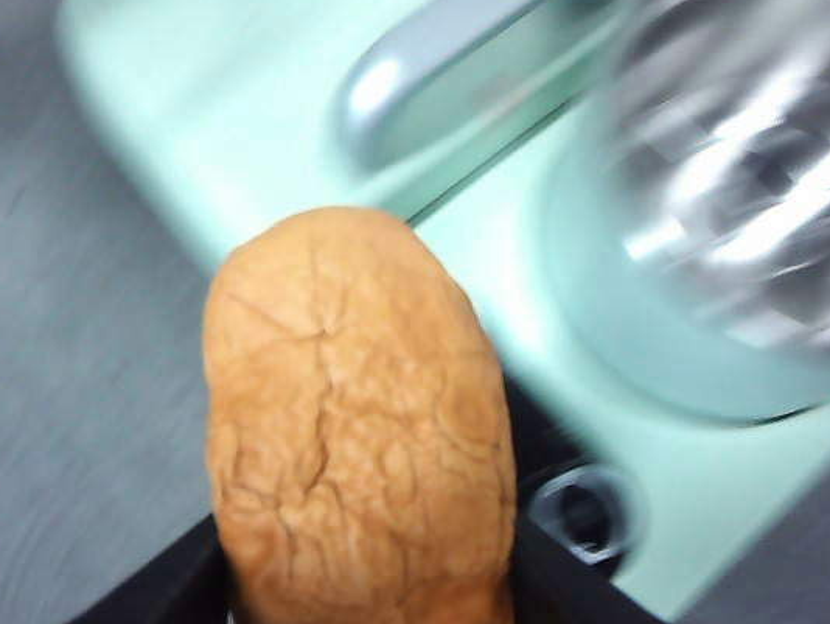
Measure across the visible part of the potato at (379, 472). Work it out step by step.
Physical size ≈ 4.7 cm
Opposite edges: (211, 479), (515, 467)
Apparent size = sqrt((515 - 211)^2 + (479 - 467)^2) = 304 px
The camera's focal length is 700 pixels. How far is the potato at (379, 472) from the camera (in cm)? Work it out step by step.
Depth = focal length * physical size / apparent size = 700 * 4.7 / 304 = 10.8 cm
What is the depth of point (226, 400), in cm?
10.7
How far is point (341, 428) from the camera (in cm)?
10.1
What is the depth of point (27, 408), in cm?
33.2
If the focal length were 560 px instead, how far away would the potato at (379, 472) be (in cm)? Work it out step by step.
Depth = focal length * physical size / apparent size = 560 * 4.7 / 304 = 8.7 cm
